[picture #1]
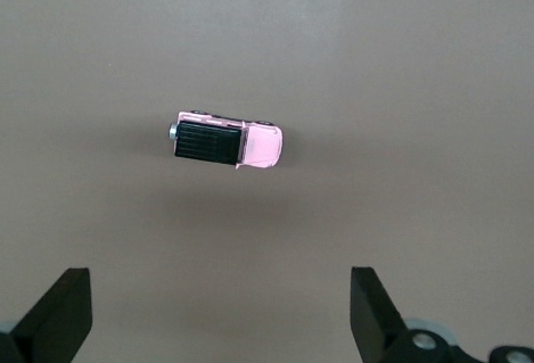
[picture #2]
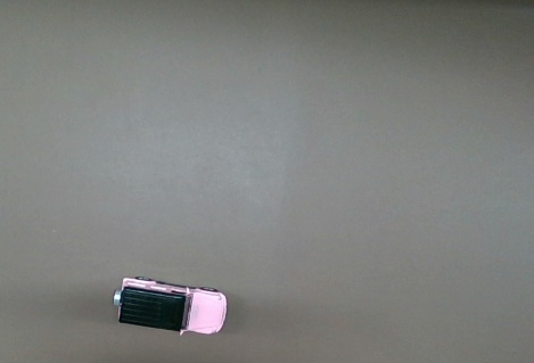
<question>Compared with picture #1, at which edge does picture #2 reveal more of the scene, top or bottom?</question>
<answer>Top.</answer>
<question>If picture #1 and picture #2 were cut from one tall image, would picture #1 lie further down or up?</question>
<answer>Down.</answer>
